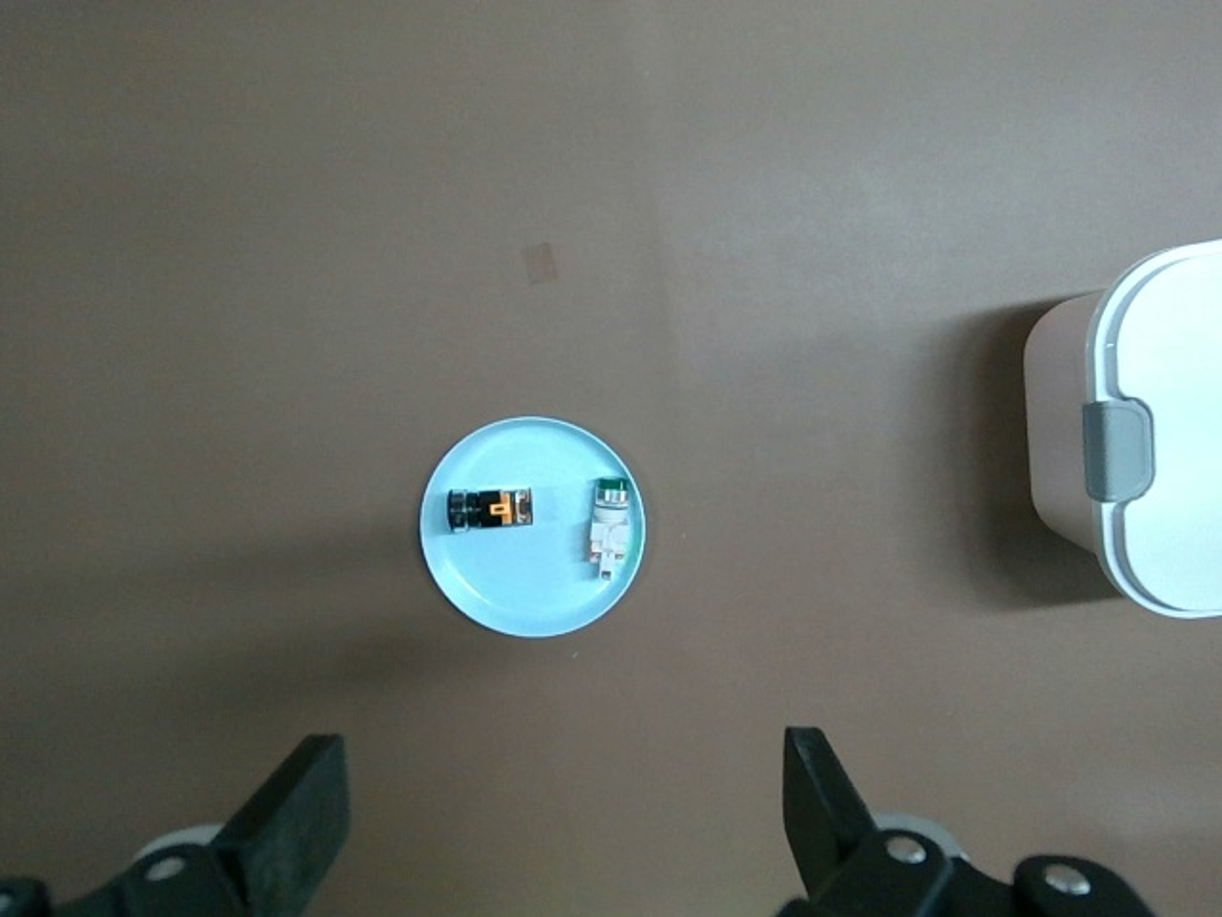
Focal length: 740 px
Operator: How far does the camera sit from the small white-and-green component, in centimeters?
Robot: 59.2 centimeters
Operator: Would a 24 centimeters slot accommodate the light blue plate widthwise? (Y/N)
Robot: Y
Operator: Which is nearer in depth, the white box or the orange switch?
Robot: the white box
